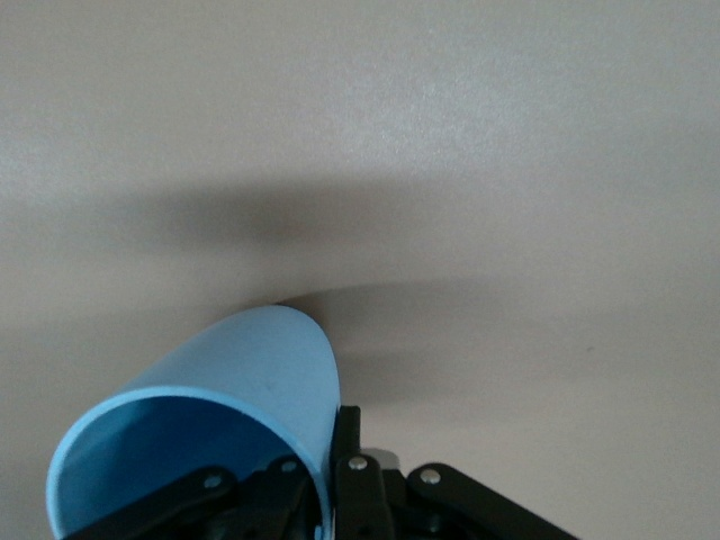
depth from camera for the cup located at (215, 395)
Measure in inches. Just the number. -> 4.3
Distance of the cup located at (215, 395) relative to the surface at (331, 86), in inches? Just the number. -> 5.5
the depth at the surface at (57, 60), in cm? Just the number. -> 18.6
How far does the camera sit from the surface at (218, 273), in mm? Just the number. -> 210
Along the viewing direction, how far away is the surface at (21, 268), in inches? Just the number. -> 8.2
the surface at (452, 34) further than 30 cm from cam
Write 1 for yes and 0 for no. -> 0
